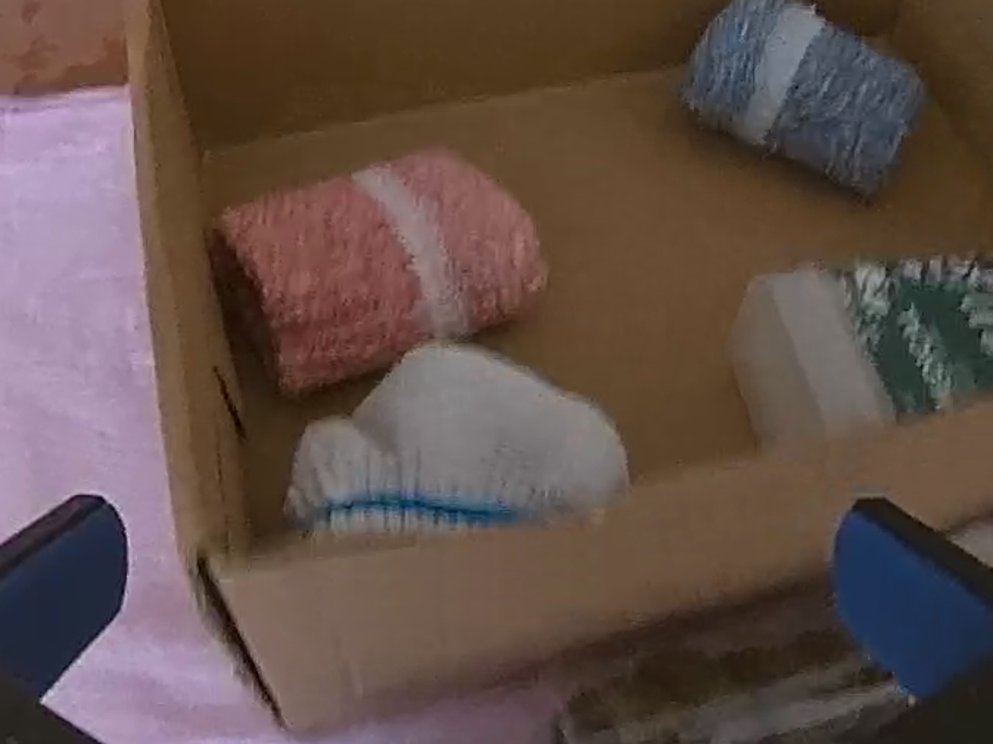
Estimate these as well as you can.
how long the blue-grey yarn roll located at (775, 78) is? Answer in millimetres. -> From one end to the other, the blue-grey yarn roll located at (775, 78) is roughly 77 mm.
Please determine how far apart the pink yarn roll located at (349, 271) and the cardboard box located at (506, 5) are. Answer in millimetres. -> From the pink yarn roll located at (349, 271) to the cardboard box located at (506, 5) it is 118 mm.
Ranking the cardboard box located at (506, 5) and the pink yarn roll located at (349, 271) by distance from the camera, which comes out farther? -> Of the cardboard box located at (506, 5) and the pink yarn roll located at (349, 271), the more distant from the viewpoint is the cardboard box.
